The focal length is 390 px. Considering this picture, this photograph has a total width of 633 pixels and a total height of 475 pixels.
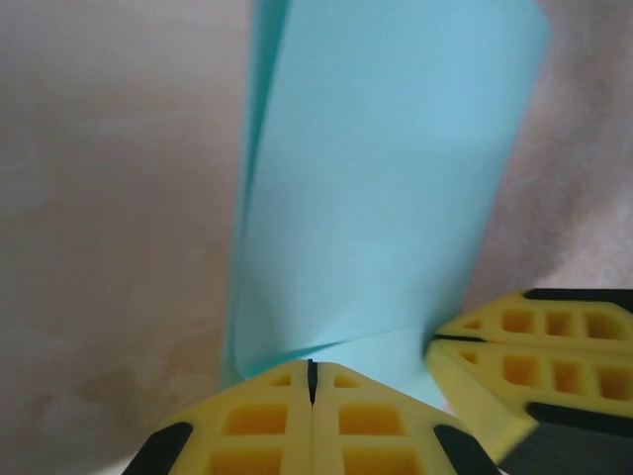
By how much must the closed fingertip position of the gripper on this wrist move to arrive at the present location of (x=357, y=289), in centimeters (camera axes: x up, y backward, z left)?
(2.1, -1.7, -1.3)

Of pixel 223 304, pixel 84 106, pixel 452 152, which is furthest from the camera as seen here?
pixel 452 152

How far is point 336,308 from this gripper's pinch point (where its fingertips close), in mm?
22

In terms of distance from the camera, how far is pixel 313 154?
0.290 ft

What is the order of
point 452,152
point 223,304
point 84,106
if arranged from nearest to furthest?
point 84,106
point 223,304
point 452,152

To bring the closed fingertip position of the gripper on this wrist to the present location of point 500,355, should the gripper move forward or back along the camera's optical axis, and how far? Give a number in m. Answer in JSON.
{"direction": "forward", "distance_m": 0.028}

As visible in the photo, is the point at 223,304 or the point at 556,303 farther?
the point at 556,303

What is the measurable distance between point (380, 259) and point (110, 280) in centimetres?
7.1

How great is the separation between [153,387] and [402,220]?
0.253 ft

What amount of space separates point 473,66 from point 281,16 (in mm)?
66

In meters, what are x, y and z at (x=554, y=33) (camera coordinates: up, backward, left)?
(0.071, -0.132, -0.084)

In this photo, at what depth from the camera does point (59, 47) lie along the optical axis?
0.184ft

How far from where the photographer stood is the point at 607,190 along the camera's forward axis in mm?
210

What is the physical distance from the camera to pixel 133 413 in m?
0.081

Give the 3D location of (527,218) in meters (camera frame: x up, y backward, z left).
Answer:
(0.010, -0.162, -0.091)

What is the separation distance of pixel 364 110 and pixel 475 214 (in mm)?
67

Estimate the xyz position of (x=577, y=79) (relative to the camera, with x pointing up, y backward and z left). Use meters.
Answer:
(0.063, -0.151, -0.105)

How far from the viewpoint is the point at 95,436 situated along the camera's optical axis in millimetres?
78

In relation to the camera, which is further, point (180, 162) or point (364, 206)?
point (364, 206)

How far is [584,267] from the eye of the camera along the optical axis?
224mm

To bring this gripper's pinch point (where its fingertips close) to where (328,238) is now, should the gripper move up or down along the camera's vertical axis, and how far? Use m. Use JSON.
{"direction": "up", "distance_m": 0.035}

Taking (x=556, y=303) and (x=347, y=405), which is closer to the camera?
(x=347, y=405)

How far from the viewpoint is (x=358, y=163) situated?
0.097m

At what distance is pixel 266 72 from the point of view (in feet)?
0.249

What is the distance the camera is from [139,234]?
7.1cm

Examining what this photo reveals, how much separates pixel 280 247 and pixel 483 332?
8.2 centimetres

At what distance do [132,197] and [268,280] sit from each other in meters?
0.036
